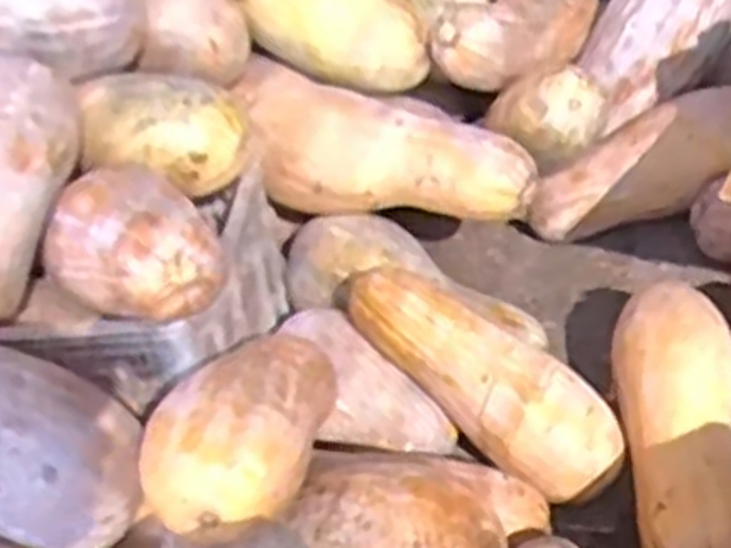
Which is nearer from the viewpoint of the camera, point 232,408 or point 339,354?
point 232,408

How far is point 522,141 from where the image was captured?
127.4 centimetres

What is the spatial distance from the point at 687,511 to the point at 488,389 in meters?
0.237

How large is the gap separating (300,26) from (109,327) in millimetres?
519

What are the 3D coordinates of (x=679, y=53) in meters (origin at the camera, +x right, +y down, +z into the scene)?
(0.417, -0.292, 1.439)

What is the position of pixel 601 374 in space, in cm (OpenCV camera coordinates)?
(27.5, 11.7, 124.2)

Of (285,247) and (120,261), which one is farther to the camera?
(285,247)

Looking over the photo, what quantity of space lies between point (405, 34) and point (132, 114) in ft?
1.192

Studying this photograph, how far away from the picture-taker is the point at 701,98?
1414 mm

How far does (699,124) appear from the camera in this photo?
1358 millimetres

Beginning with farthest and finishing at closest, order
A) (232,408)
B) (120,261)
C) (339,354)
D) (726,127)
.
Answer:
(726,127) > (339,354) > (120,261) > (232,408)

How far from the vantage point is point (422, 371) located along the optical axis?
45.06 inches

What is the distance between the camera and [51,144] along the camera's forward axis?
3.550ft

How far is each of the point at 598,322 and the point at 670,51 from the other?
0.393 m

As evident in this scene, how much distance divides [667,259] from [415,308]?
1.444 ft

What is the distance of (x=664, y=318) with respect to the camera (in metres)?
1.141

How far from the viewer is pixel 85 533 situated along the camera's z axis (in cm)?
94.8

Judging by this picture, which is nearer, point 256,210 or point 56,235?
point 56,235

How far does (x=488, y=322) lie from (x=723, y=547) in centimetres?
32.8

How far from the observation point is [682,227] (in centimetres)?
140.6

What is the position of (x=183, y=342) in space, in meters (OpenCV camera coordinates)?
(-0.173, 0.067, 1.069)

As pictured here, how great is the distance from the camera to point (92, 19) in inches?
46.97

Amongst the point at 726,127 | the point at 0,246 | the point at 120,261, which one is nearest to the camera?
the point at 120,261
